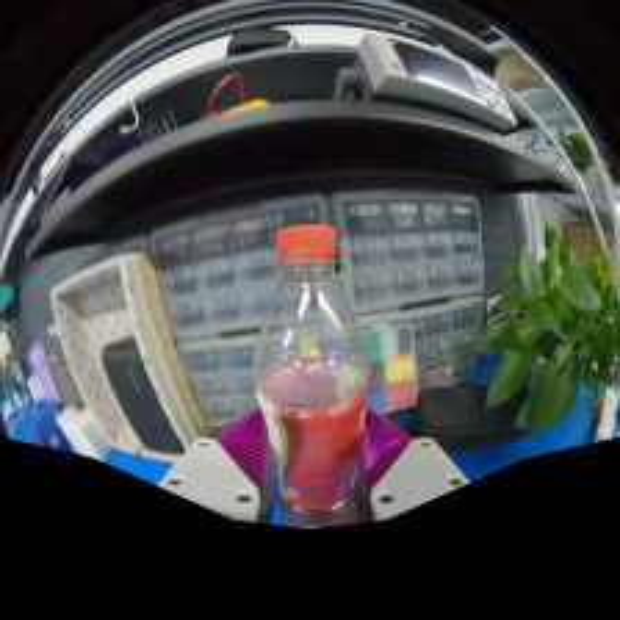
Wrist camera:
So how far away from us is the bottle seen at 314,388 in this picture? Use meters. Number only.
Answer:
0.089
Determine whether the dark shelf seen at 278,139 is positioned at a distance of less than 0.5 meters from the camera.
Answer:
yep
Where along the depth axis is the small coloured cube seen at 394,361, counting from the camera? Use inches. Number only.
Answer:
13.0
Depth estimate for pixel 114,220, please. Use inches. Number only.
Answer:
13.2
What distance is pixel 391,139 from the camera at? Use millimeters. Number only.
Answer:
234
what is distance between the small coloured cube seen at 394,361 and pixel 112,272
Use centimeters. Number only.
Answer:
43.8
